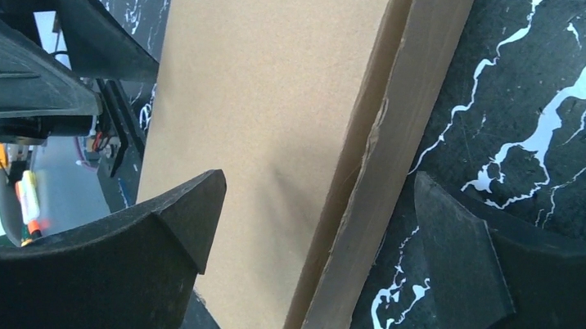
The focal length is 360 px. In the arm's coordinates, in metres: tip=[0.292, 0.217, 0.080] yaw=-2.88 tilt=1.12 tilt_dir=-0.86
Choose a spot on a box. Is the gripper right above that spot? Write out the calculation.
Box: pixel (316, 21)
Spot straight below the gripper: (319, 178)
Gap right in the picture ≈ 0.002 m
Gap up in the picture ≈ 0.067 m
Picture right, in the arm's axes = (cos(yaw), sin(yaw)) = (cos(-2.88), sin(-2.88)) = (-0.966, -0.259)
Picture up, in the arm's axes = (-sin(yaw), cos(yaw)) = (0.259, -0.966)
Move = gap right · picture right + gap up · picture up = 0.002 · (-0.966, -0.259) + 0.067 · (0.259, -0.966) = (0.015, -0.065) m
Target = tip + move = (0.292, 0.217) + (0.015, -0.065) = (0.307, 0.152) m
Length of the move = √(0.015² + (-0.065)²) = 0.067 m
Lined up (within 0.02 m)? 0.067 ≥ 0.02, so no
